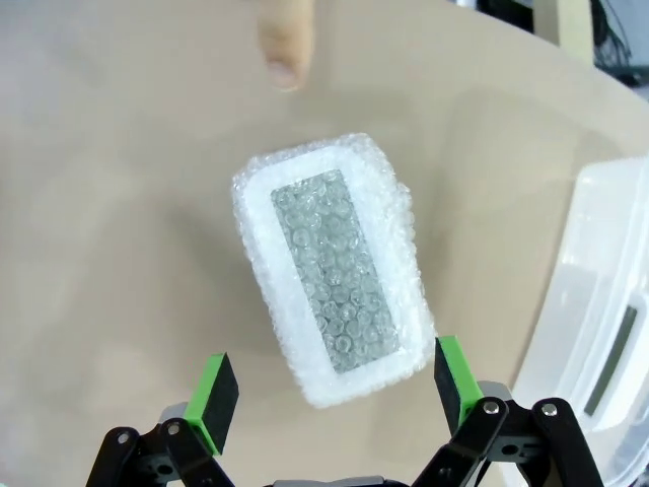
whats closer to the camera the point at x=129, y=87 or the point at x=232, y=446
The point at x=129, y=87.
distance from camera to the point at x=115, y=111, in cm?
About 21.3 centimetres.
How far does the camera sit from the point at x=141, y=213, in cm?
About 23.1 centimetres.
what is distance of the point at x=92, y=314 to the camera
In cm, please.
About 24.2 centimetres.
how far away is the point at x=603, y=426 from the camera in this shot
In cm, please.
About 24.2 centimetres.
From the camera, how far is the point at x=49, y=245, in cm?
About 22.6 centimetres.
